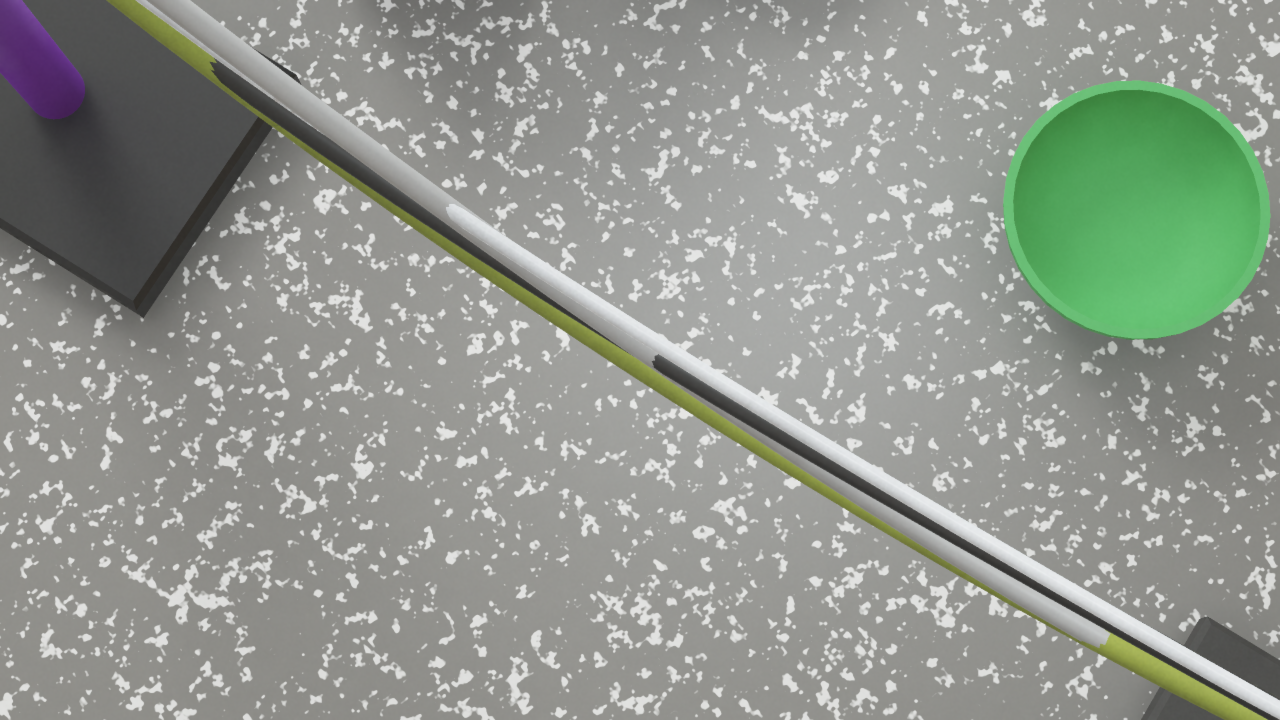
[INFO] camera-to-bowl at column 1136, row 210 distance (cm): 74.7
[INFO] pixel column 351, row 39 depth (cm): 76.4
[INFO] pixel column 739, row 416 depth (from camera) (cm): 54.9
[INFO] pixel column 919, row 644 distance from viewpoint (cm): 72.5
